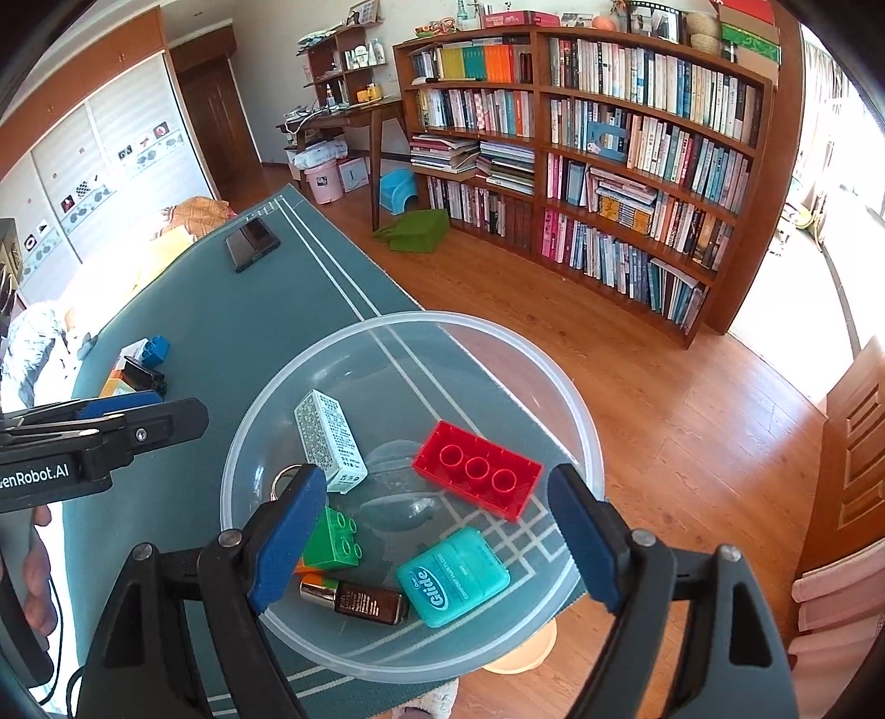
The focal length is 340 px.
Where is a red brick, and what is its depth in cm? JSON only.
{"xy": [479, 470], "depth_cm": 17.5}
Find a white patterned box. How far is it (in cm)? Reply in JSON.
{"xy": [329, 440], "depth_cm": 19.1}
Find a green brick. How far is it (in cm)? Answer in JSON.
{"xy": [335, 540], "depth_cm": 15.9}
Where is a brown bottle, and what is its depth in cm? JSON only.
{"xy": [360, 600], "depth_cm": 14.3}
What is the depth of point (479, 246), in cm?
161.2
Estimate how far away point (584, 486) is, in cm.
9.0
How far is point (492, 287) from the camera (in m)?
1.411
